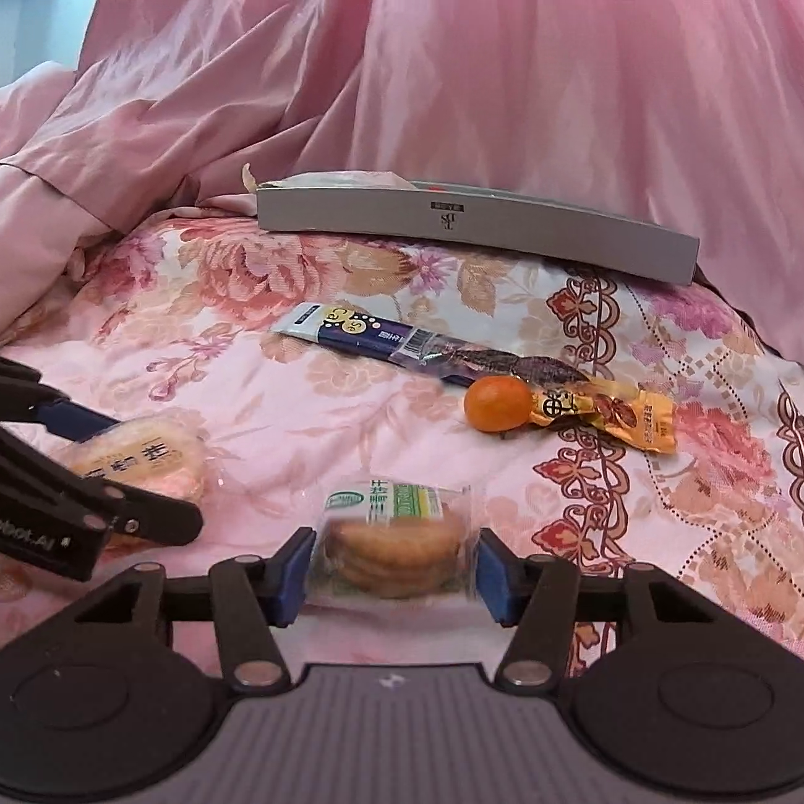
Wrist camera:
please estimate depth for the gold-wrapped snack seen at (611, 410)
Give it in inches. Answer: 9.5 in
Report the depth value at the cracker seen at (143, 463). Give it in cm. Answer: 17.6 cm
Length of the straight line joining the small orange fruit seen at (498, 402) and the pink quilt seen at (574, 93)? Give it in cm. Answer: 44.5 cm
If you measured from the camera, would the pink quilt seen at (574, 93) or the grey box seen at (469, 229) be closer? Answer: the grey box
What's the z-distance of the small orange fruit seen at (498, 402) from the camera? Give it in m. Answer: 0.232 m
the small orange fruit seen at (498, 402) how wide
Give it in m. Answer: 0.037 m
